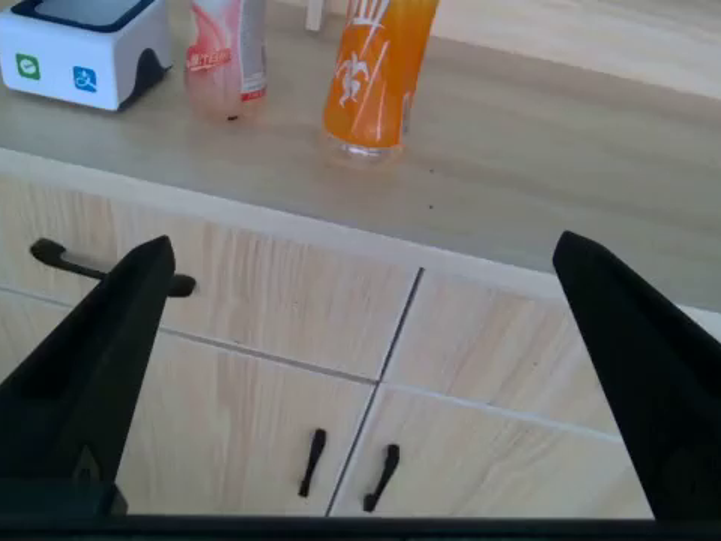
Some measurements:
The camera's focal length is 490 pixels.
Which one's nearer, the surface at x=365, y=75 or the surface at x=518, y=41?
surface at x=365, y=75
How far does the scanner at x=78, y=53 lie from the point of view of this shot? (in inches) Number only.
13.0
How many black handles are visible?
Three
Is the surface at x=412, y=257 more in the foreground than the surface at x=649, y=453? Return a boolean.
False
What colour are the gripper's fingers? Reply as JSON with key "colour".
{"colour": "black"}
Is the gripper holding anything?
No
